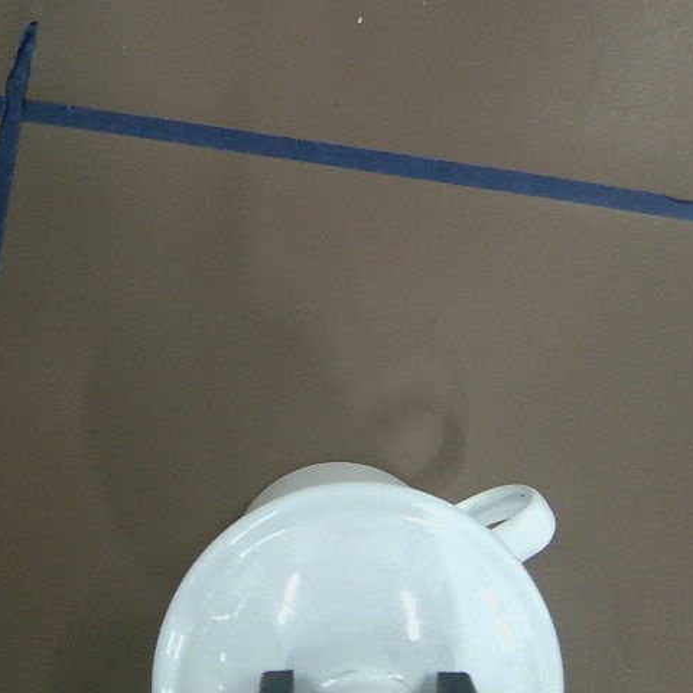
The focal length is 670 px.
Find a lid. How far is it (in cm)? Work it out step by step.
Position in the image: (355, 581)
Opposite edges: (181, 587), (534, 587)
Apparent size = 534 - 181 = 353 px
Actual size ~ 9.1 cm
Distance from the camera = focal length * actual size / apparent size = 670 * 9.1 / 353 = 17.3 cm
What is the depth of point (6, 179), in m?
0.297
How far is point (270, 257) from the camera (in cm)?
29.8
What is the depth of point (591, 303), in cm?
29.7
